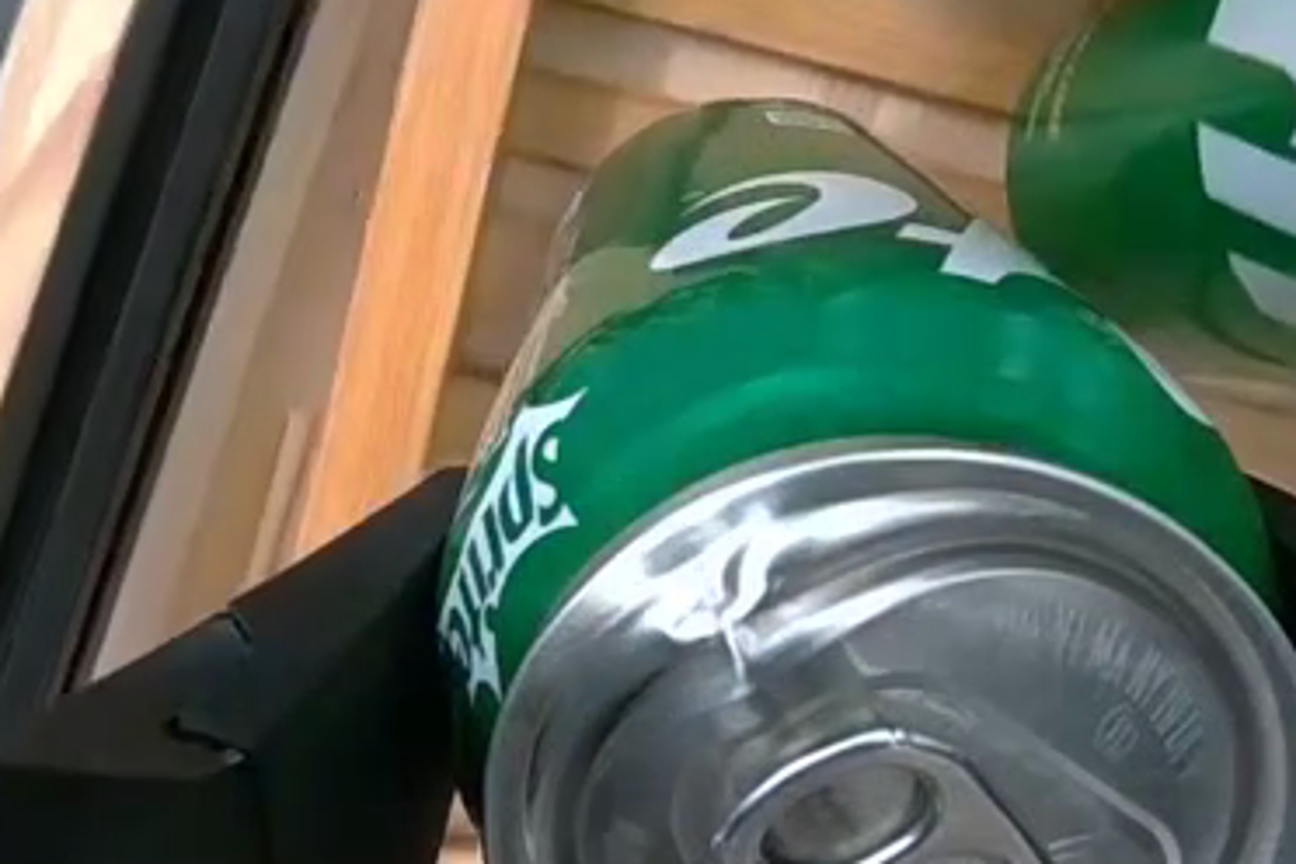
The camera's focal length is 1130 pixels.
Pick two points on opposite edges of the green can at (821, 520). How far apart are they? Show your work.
Actual size ≈ 5.7 cm
Opposite edges: (454, 520), (1262, 520)
Size in the image = 1262 - 454 = 808 px
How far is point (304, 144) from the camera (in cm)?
17.8
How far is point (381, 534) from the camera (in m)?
0.088
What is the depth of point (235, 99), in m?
0.171
